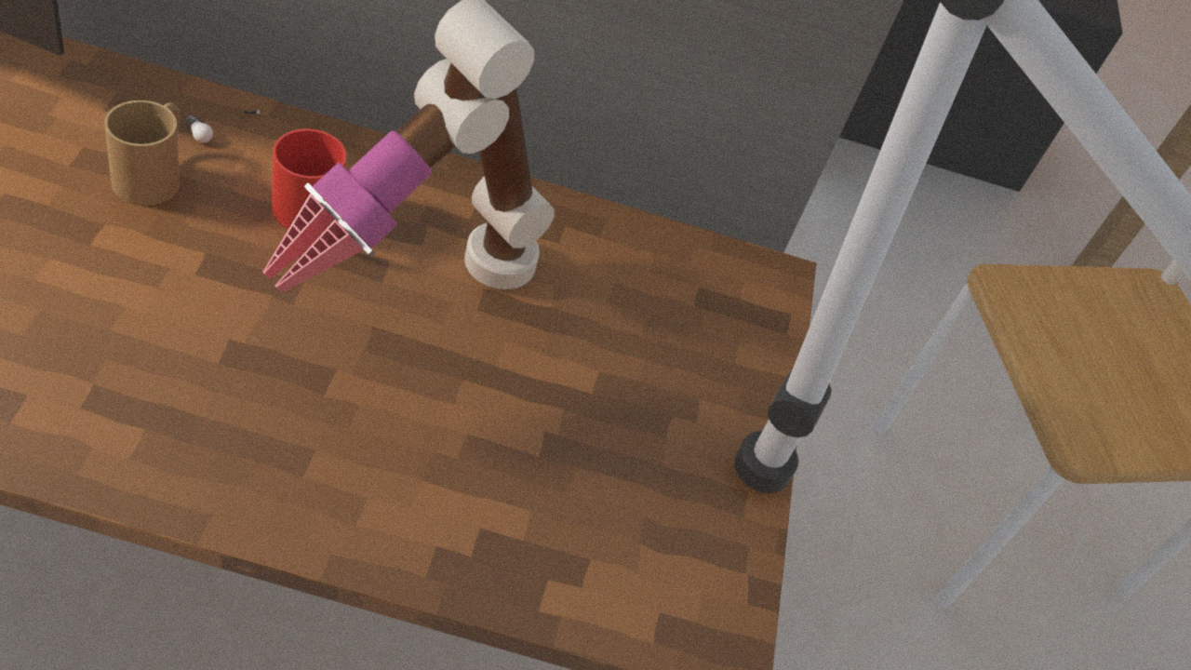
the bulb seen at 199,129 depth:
5.1 ft.
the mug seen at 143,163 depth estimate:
4.7 ft.
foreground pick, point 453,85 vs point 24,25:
Point 453,85.
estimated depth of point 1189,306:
7.1 ft.
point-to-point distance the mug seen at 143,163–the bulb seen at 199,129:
0.5 ft.
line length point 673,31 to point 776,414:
2.3 ft.
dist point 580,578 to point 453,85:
1.7 ft.
